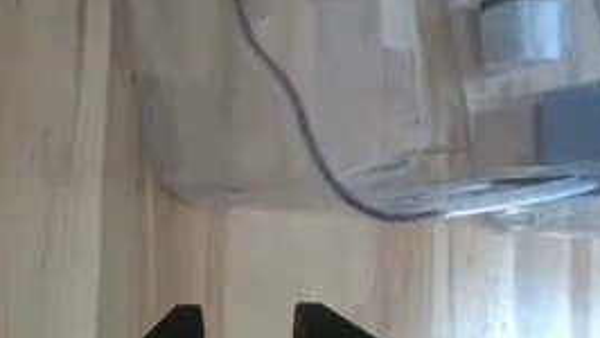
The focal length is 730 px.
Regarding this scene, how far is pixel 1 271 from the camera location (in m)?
0.230

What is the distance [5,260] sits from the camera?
23.2 centimetres

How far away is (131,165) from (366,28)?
0.135m

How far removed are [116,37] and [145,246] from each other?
0.258 feet

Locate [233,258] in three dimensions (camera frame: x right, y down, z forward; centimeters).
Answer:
(-2.7, 3.5, 28.7)

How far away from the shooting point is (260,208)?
0.974 ft

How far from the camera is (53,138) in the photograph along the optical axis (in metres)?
0.247

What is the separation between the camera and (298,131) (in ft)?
1.027

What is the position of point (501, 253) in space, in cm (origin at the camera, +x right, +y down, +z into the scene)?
(10.0, 4.3, 38.3)

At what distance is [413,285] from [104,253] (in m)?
0.153

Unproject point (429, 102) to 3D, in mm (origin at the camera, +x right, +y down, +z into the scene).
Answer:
(60, -31, 363)

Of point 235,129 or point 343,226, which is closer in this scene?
point 235,129

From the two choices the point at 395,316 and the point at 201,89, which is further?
the point at 395,316

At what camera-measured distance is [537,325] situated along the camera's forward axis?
39.4cm

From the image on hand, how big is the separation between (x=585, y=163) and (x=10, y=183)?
277 millimetres

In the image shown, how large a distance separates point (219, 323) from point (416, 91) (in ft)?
0.494

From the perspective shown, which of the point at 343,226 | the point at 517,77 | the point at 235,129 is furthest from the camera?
the point at 517,77

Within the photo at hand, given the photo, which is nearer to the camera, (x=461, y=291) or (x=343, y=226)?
(x=343, y=226)

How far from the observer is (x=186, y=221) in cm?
27.6

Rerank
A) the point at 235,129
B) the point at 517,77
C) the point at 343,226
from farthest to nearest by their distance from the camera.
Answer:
the point at 517,77, the point at 343,226, the point at 235,129

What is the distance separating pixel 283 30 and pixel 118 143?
0.092 m

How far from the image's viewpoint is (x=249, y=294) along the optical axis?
0.950 feet

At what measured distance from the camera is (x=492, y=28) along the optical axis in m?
0.374
